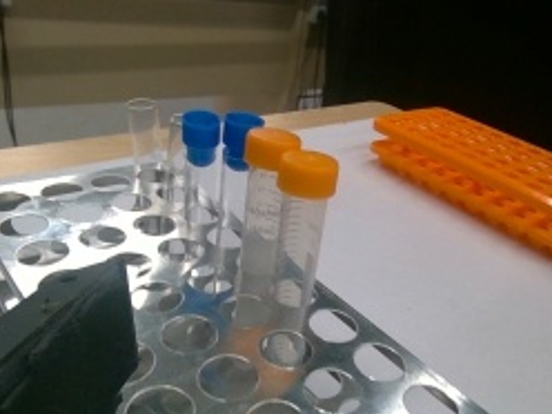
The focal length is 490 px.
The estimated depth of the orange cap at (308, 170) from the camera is 16cm.
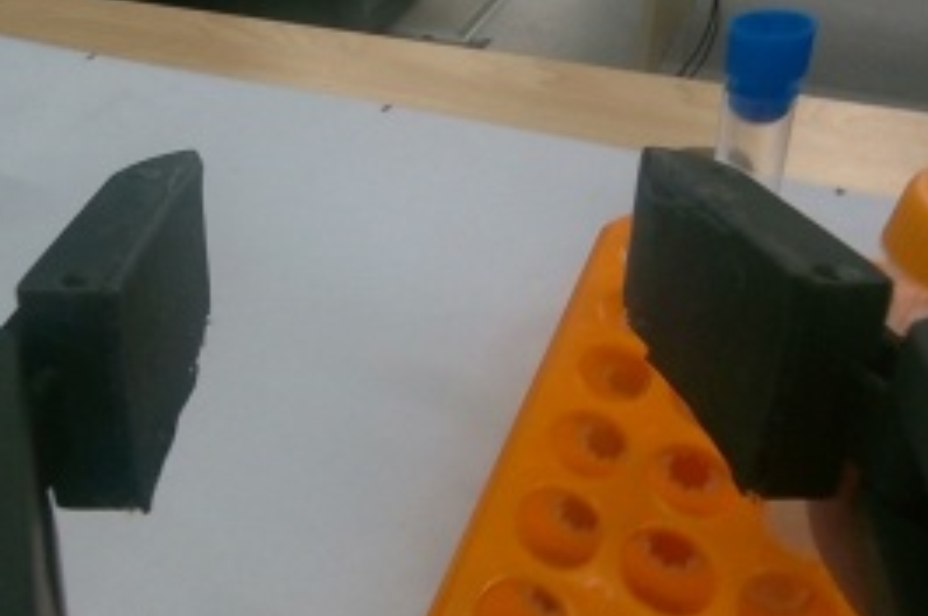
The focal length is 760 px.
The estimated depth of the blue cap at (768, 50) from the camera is 15cm.
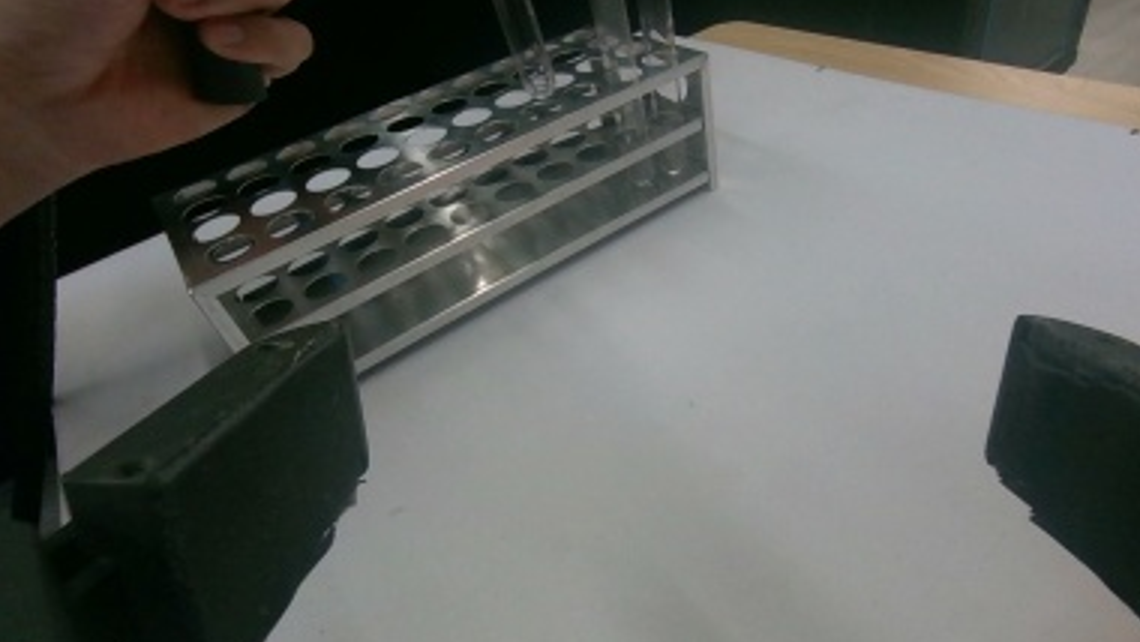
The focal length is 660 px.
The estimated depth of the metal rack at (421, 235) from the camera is 29cm.
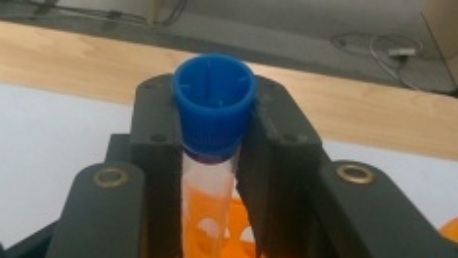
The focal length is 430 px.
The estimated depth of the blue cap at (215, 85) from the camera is 10cm.
